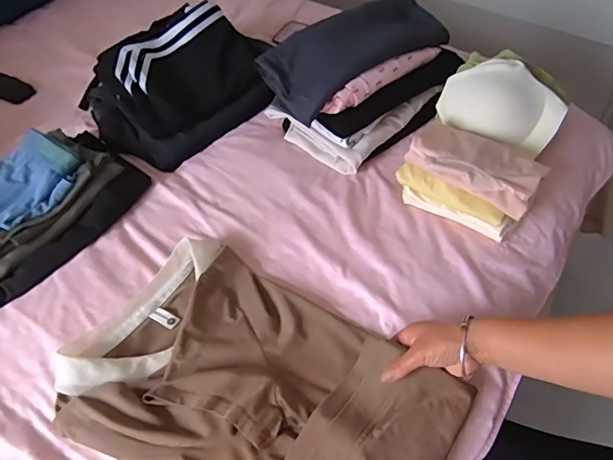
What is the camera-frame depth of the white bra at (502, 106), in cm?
73.9
